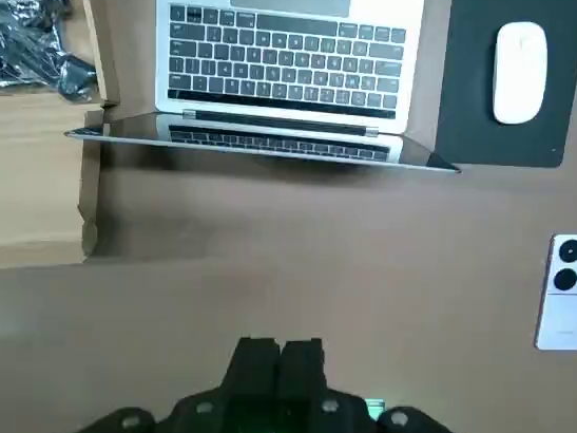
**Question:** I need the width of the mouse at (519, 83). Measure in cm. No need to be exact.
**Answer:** About 6 cm across.

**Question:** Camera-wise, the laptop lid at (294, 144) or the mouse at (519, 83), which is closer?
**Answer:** Pretty sure it's the laptop lid.

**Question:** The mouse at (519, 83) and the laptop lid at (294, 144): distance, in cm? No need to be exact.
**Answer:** My estimate is 30 cm.

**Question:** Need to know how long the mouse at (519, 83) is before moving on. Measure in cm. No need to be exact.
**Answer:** My estimate is 11 cm.

